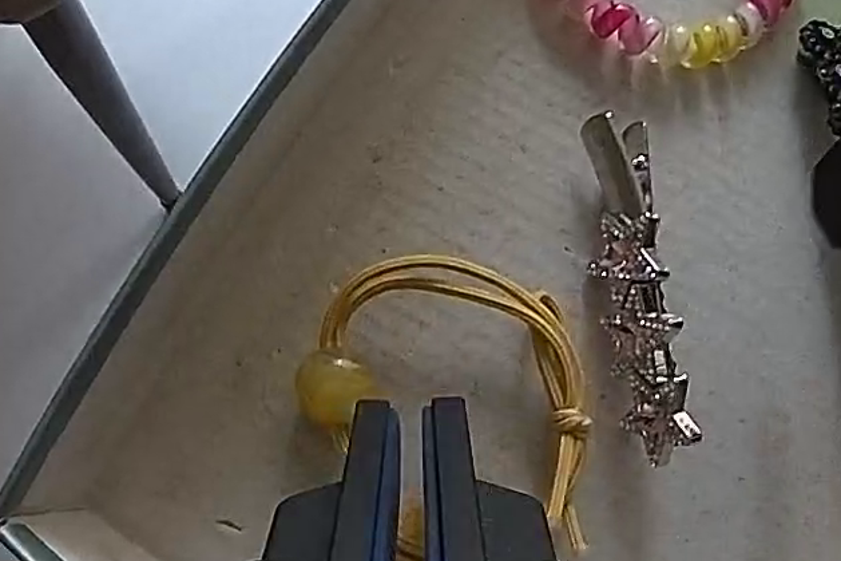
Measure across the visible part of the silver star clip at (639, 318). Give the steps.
True size ~ 6.3 cm
Opposite edges: (600, 113), (667, 460)
Apparent size = sqrt((667 - 600)**2 + (460 - 113)**2) = 353 px
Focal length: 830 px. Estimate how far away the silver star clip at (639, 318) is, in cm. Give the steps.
Depth = focal length * true size / apparent size = 830 * 6.3 / 353 = 14.8 cm
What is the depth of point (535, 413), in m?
0.14
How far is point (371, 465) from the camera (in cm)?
10.2
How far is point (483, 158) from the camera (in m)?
0.15
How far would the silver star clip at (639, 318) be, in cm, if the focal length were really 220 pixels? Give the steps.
Depth = focal length * true size / apparent size = 220 * 6.3 / 353 = 3.9 cm
